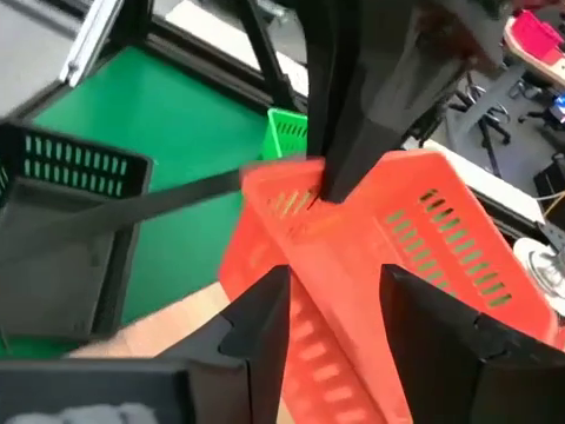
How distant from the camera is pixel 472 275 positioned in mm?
183

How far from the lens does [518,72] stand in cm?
211.8

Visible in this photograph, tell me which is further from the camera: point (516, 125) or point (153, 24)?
point (516, 125)

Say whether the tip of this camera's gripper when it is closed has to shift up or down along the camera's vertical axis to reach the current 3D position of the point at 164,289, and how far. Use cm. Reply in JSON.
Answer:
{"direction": "down", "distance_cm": 4.1}

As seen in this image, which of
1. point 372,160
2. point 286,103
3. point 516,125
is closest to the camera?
point 372,160

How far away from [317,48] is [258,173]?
0.143 ft

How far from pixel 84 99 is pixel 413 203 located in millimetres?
347

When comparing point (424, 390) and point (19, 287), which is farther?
point (19, 287)

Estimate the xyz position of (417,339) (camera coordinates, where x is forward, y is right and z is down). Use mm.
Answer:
(79, 28, 27)

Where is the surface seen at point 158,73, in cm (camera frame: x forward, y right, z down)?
(45.8, -14.6, -16.3)

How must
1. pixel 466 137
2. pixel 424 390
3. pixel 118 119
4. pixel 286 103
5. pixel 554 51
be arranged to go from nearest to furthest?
pixel 424 390, pixel 118 119, pixel 286 103, pixel 554 51, pixel 466 137

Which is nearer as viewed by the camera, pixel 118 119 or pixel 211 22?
pixel 118 119

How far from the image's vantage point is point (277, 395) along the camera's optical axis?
8.4 centimetres

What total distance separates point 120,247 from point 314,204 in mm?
196

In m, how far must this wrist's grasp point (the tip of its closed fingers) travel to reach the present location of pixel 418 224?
0.103

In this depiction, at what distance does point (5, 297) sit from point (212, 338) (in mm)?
258

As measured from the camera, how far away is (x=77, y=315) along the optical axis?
26.6cm

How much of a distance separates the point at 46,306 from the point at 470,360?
0.917 ft

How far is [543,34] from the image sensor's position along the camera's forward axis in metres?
1.825

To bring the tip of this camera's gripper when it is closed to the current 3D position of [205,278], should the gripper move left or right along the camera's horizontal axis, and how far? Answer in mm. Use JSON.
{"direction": "left", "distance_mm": 79}

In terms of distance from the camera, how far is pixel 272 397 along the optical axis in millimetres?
77

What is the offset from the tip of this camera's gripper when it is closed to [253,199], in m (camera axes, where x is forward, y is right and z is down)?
(0.000, -0.023, -0.023)

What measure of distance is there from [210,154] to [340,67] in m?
0.315

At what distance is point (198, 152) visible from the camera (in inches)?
16.16

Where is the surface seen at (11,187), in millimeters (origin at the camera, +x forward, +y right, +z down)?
(298, -207, -18)

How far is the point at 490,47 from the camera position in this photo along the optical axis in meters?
0.121

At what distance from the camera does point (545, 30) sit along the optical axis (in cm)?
182.3
